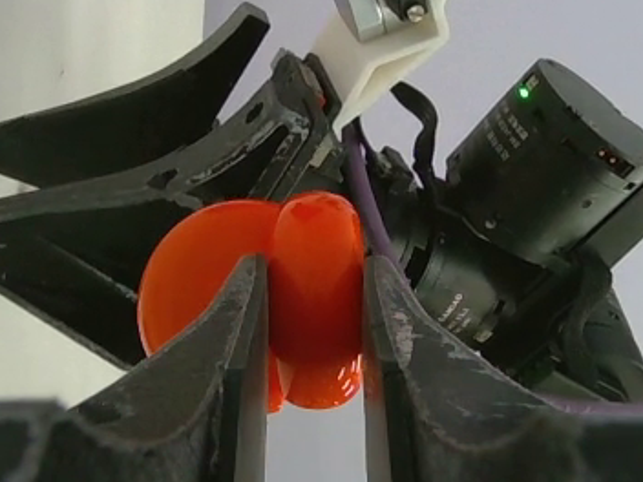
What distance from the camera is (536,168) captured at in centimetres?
24.4

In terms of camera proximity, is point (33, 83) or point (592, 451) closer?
point (592, 451)

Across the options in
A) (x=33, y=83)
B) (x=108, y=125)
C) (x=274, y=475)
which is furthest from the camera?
(x=274, y=475)

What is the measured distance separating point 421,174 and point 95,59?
0.861ft

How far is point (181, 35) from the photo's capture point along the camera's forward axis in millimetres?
668

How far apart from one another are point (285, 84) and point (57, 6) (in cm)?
22.0

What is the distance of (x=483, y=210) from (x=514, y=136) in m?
0.03

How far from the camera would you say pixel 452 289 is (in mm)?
269

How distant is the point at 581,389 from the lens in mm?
275

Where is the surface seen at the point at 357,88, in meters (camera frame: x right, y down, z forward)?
(0.011, -0.047, 0.218)

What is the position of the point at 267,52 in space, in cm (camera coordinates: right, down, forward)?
(-6.3, -22.3, 82.5)

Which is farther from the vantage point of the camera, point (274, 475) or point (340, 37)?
point (274, 475)

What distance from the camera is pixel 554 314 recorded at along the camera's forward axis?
0.28 meters

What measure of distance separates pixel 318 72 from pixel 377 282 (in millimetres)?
128

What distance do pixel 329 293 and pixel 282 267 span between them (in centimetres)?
1.1

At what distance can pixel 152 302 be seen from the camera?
159 mm

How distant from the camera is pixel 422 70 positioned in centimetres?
82.7

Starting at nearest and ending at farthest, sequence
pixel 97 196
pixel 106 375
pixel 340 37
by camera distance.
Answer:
1. pixel 97 196
2. pixel 340 37
3. pixel 106 375

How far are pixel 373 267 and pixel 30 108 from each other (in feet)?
0.90

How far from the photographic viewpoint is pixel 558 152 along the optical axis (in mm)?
239

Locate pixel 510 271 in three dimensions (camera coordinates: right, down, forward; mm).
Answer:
(74, 11, 280)

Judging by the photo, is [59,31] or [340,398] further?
[59,31]

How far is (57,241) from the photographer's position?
0.21 metres
